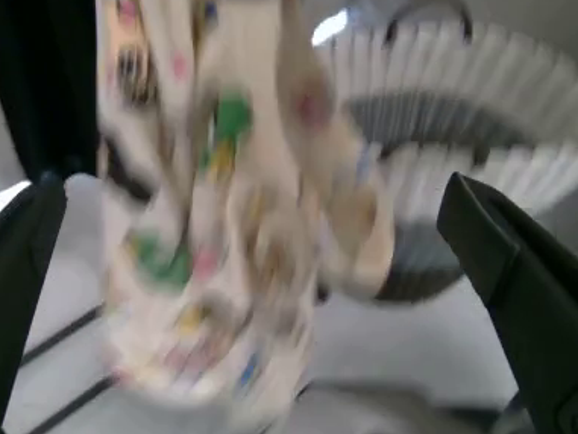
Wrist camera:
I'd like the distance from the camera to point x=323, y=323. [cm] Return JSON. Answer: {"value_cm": 106.1}
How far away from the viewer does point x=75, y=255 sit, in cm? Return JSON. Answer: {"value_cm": 105.7}
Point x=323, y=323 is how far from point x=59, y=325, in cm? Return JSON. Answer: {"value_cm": 54.7}
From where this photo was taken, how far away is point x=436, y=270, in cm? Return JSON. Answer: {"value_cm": 97.4}
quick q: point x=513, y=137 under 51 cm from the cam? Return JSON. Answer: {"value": false}
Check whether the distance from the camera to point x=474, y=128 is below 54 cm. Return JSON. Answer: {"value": false}
